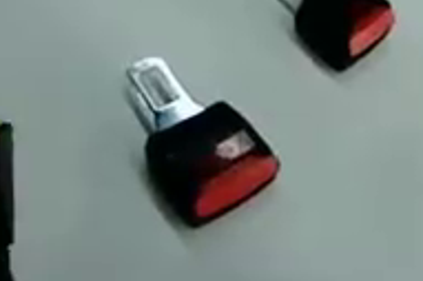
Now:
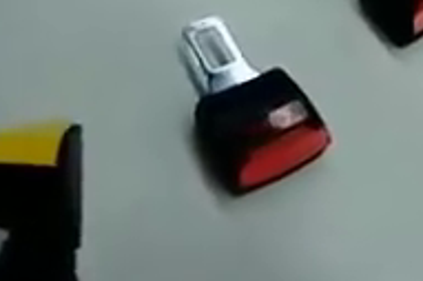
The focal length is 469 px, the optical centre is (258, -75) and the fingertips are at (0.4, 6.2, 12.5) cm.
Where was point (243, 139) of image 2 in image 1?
[195, 172]
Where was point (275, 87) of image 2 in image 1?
[221, 119]
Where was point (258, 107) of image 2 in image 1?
[205, 140]
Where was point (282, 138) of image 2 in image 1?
[232, 168]
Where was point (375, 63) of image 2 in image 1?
[316, 88]
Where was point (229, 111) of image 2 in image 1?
[178, 146]
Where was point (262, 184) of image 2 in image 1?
[217, 214]
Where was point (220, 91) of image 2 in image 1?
[167, 128]
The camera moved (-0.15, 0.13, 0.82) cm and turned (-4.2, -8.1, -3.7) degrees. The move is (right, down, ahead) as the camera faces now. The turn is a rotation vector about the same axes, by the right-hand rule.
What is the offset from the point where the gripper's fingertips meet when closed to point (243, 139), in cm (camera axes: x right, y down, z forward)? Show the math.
Same point in image 1: (195, 172)
Lens distortion: too large to triangulate
Depth ≈ 17.9 cm
Right of the camera ≈ -0.6 cm
Down from the camera ≈ 8.9 cm
Offset = (right, down, depth) - fingertips = (-0.6, 8.9, 17.9) - (0.4, 6.2, 12.5) = (-1.0, 2.7, 5.4) cm
Is that point where the fingertips would close? no
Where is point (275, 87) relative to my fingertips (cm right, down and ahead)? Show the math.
Same point in image 1: (221, 119)
Lens distortion: too large to triangulate
Depth ≈ 19.8 cm
Right of the camera ≈ 0.8 cm
Down from the camera ≈ 7.2 cm
Offset = (right, down, depth) - fingertips = (0.8, 7.2, 19.8) - (0.4, 6.2, 12.5) = (0.4, 1.0, 7.3) cm
Is that point where the fingertips would close? no
